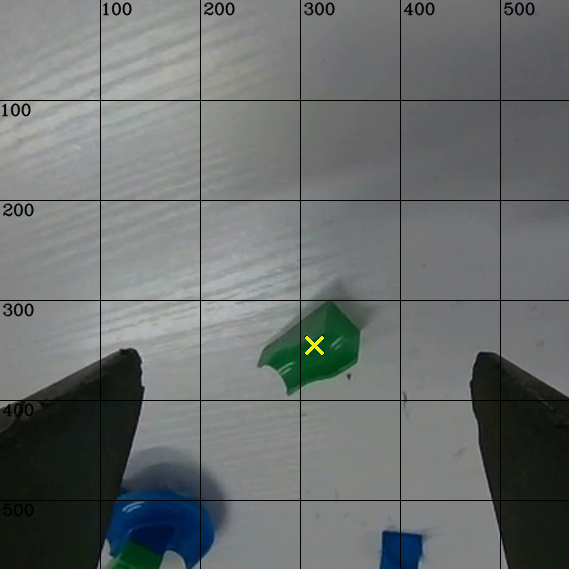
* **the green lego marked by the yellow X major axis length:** 31 millimeters
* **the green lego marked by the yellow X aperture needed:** 21 millimeters
